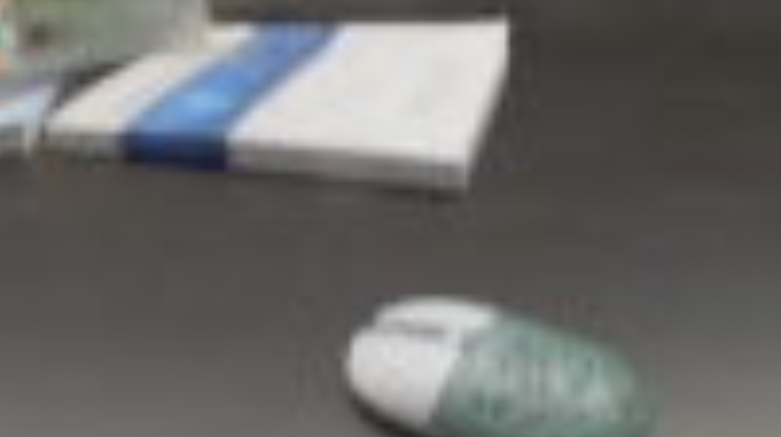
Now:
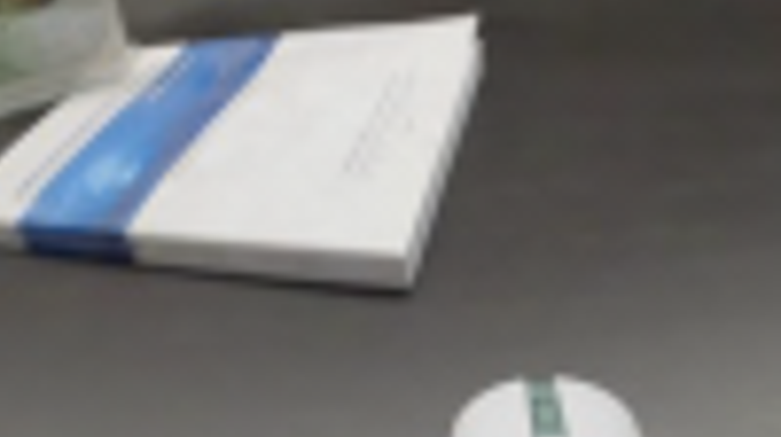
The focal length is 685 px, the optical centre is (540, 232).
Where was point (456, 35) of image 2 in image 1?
[492, 36]
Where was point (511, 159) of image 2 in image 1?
[535, 127]
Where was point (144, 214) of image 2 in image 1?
[243, 127]
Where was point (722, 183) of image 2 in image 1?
[703, 155]
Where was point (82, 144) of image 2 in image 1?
[174, 82]
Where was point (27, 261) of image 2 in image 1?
[117, 167]
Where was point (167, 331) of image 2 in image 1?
[260, 209]
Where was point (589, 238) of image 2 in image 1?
[599, 176]
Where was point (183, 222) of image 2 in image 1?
[279, 133]
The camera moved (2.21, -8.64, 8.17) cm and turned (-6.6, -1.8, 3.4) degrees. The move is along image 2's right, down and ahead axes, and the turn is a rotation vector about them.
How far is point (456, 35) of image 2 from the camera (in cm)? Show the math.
In image 1: (492, 36)
Lens distortion: small
Without the rotation = (492, 36) rotated by (6.6, 1.8, -3.4) degrees = (498, -49)
Shift in y = -49 - 35 = -84 px
Pixels from centre = -49 - 232 = -281 px
Depth = (focal length * move down - pixels from centre * move ahead) / shift = (685 * (-8.64) - (-281) * 8.17) / (-84) = (-5918.4 - (-2295.77)) / (-84) = -3622.63 / (-84) = 43.1 cm
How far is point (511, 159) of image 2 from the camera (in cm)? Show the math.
In image 1: (535, 127)
Lens distortion: small
Without the rotation = (535, 127) rotated by (6.6, 1.8, -3.4) degrees = (548, 44)
Shift in y = 44 - 159 = -115 px
Pixels from centre = 44 - 232 = -188 px
Depth = (focal length * move down - pixels from centre * move ahead) / shift = (685 * (-8.64) - (-188) * 8.17) / (-115) = (-5918.4 - (-1535.96)) / (-115) = -4382.44 / (-115) = 38.1 cm
